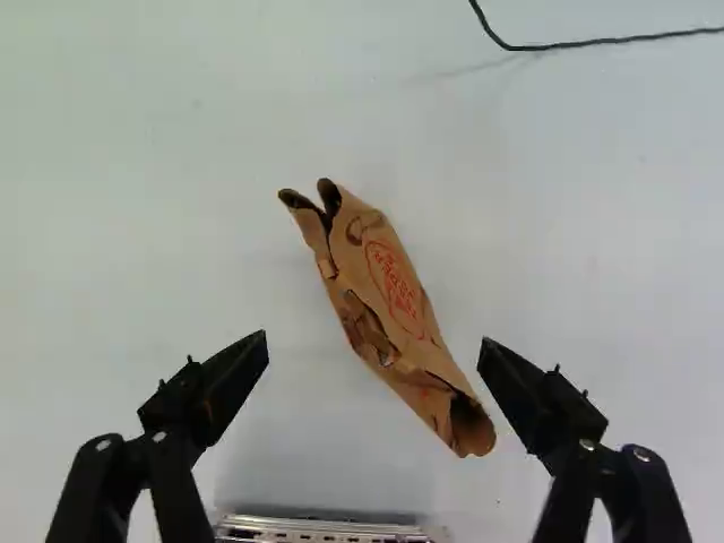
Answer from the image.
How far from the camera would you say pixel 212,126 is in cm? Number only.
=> 59.8
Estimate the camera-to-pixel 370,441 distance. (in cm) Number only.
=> 64.4
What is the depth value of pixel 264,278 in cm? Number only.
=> 61.8
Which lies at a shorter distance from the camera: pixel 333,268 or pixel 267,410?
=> pixel 333,268
